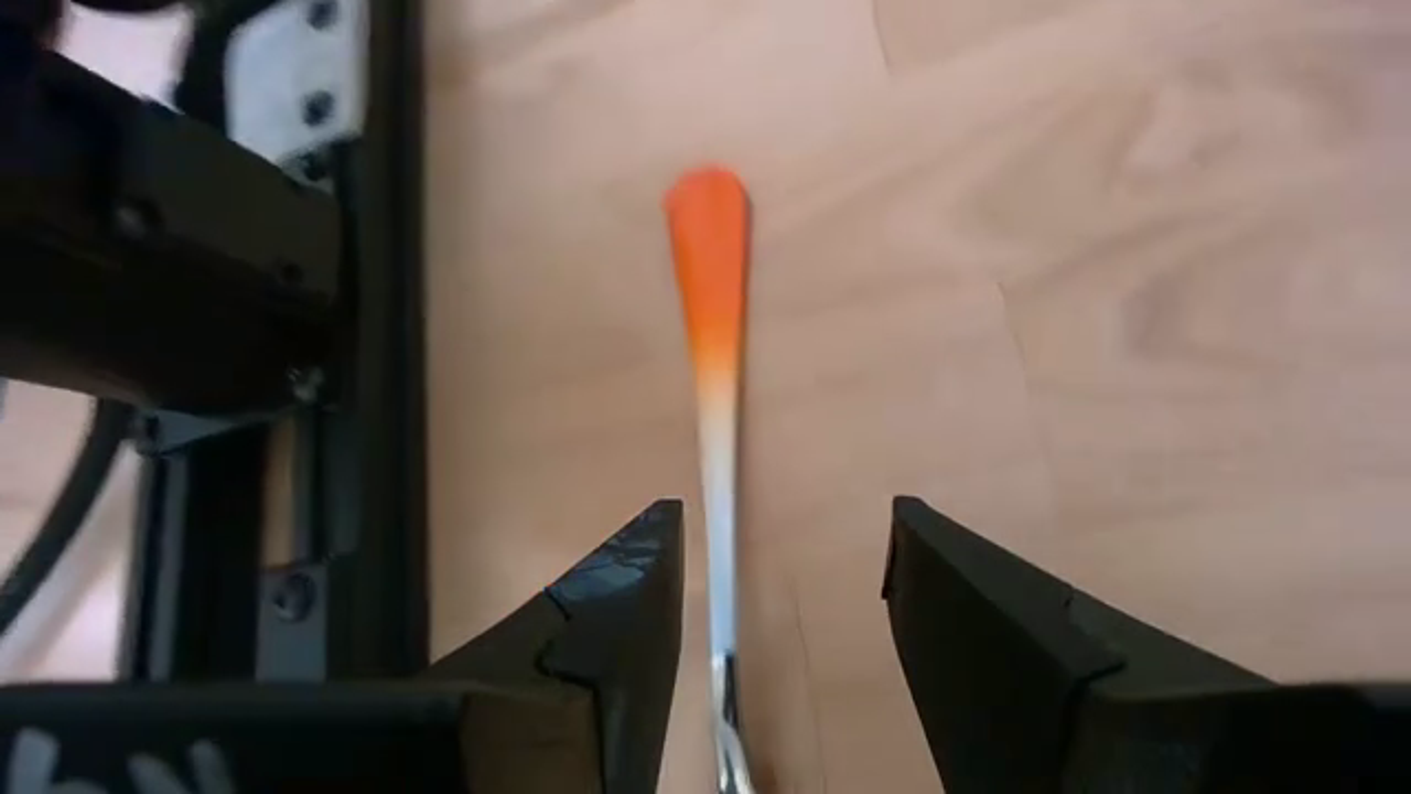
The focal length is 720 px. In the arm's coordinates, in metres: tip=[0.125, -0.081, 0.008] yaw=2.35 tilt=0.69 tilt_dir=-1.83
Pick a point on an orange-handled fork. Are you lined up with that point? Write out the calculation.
Orange-handled fork: at (706, 331)
Where the gripper would land if it went straight down: (821, 535)
Error right in the image ≈ -0.023 m
Error up in the image ≈ 0.044 m
Image right, in the arm's axes = (cos(yaw), sin(yaw)) = (cos(2.35), sin(2.35)) = (-0.703, 0.711)
Image up, in the arm's axes = (-sin(yaw), cos(yaw)) = (-0.711, -0.703)
Move = error right * image right + error up * image up = -0.023 * (-0.703, 0.711) + 0.044 * (-0.711, -0.703) = (-0.015, -0.047) m
Target = tip + move = (0.125, -0.081) + (-0.015, -0.047) = (0.110, -0.128) m
Distance to move = sqrt((-0.015)^2 + (-0.047)^2) = 0.049 m
Lined up (within 0.02 m)? 0.049 >= 0.02, so no
